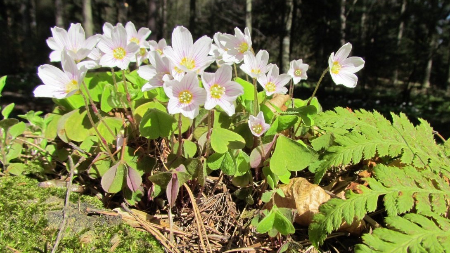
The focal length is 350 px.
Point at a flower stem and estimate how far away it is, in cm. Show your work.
Location: (97, 129)
Endpoints: (81, 93), (113, 162)
Span in pixels = √((113 − 81)² + (162 − 93)²) = 76 px
Real span ≈ 3.9 cm
Distance from the camera = focal length × real span / span in pixels = 350 × 3.9 / 76 = 18.0 cm
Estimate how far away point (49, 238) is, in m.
0.16
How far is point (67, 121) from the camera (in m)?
0.20
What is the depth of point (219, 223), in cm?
18.9
